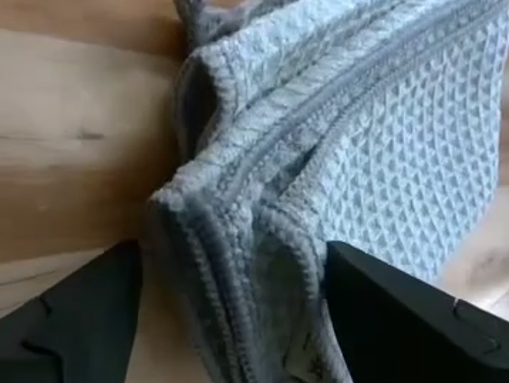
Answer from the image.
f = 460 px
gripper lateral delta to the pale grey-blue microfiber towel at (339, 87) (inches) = right by 1
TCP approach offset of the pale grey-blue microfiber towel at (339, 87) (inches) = 1
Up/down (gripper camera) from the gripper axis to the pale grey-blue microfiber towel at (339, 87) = up
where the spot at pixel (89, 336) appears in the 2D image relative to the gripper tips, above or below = below
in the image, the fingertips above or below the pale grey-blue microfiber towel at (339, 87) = below
